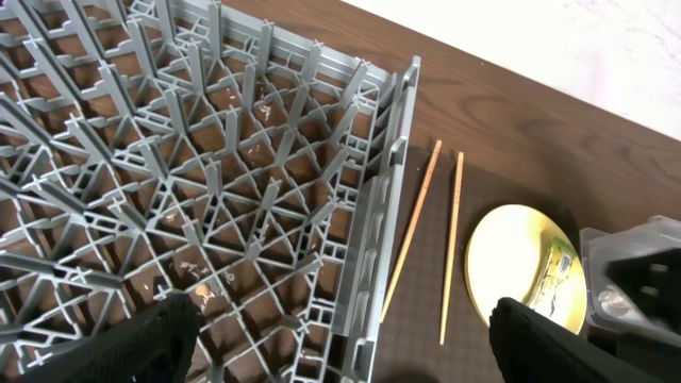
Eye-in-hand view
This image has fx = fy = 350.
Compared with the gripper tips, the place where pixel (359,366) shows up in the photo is lower.
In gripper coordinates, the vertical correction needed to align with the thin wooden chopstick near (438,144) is 73mm down.
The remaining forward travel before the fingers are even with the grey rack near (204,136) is 292mm.
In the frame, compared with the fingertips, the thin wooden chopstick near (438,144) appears higher.
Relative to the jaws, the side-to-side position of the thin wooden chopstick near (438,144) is 127mm right.
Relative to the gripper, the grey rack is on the left.
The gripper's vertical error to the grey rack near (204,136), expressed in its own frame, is 39mm down.
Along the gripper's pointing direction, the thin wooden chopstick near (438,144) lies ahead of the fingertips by 371mm.
